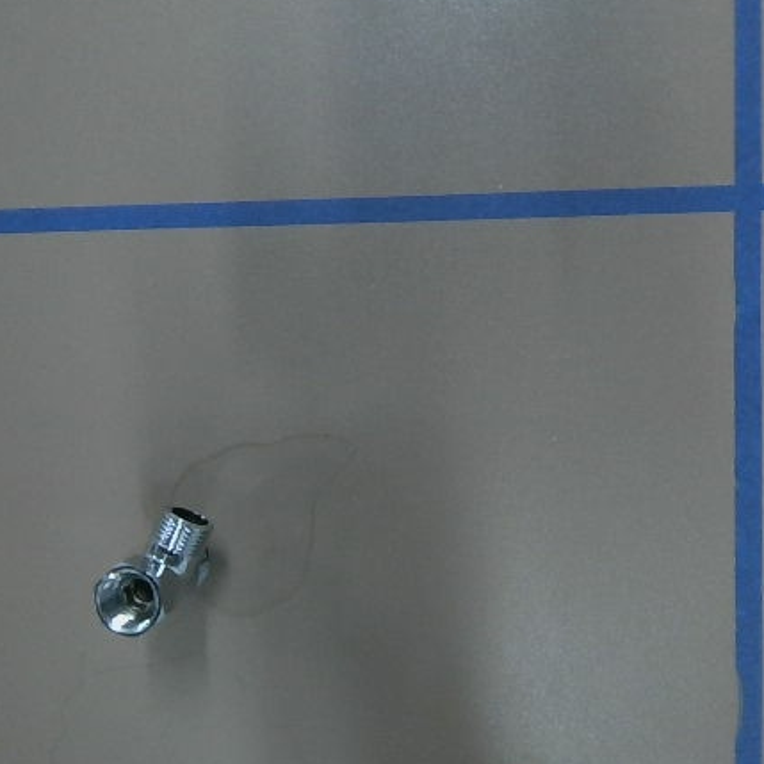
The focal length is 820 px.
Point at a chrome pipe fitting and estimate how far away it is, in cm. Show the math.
Position in the image: (132, 592)
Endpoints: (106, 626), (209, 520)
Apparent size = sqrt((209 - 106)^2 + (626 - 520)^2) = 148 px
Actual size ≈ 5.1 cm
Depth = focal length * actual size / apparent size = 820 * 5.1 / 148 = 28.3 cm
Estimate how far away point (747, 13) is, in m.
0.314
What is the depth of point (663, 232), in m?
0.319
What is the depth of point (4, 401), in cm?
34.7
